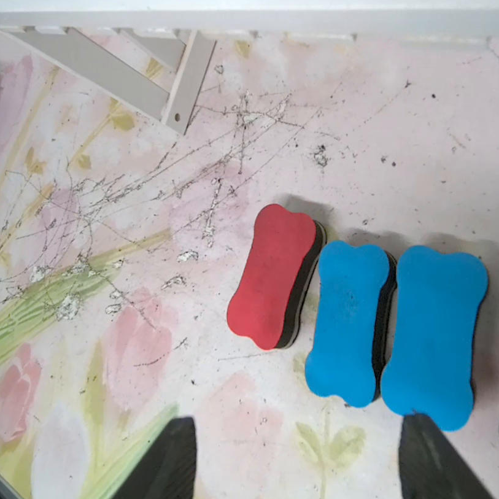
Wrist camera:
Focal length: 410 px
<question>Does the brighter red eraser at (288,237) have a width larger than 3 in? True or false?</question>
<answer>False.</answer>
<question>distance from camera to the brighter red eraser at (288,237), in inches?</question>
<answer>9.0 in.</answer>
